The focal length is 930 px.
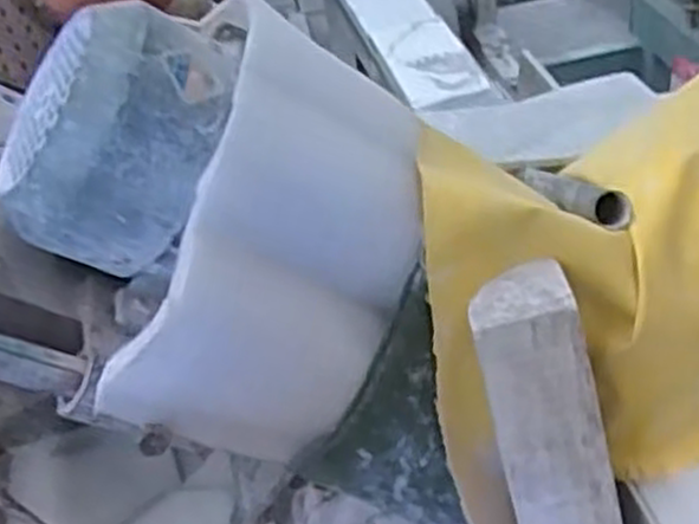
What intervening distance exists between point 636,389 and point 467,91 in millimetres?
588

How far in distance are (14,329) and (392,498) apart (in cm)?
26.0

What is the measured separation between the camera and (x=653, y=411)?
1.991 ft

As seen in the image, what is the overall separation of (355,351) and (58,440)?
389mm

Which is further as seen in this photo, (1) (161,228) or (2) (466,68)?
(2) (466,68)

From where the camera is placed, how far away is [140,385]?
508mm

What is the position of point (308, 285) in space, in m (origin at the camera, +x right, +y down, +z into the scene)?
(-0.024, 0.014, 0.548)

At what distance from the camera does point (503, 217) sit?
574 mm

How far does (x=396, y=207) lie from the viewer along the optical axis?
56.4cm

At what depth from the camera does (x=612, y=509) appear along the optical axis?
0.589m

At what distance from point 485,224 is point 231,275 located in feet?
0.532

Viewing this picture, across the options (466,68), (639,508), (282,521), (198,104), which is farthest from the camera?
(466,68)

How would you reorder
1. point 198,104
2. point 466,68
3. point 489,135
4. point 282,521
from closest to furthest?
point 198,104 < point 282,521 < point 489,135 < point 466,68

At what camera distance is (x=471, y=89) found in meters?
1.109

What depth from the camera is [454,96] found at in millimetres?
1105

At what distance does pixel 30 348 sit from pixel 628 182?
0.389 m

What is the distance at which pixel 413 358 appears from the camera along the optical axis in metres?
0.581

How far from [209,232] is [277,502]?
307mm

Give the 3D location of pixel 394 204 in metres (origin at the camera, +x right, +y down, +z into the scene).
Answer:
(0.028, -0.035, 0.563)

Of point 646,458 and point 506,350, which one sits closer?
point 506,350

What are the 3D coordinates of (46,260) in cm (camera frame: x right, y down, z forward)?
(-18.4, -0.1, 58.5)

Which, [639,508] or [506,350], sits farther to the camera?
[639,508]

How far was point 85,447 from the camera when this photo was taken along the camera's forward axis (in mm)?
844
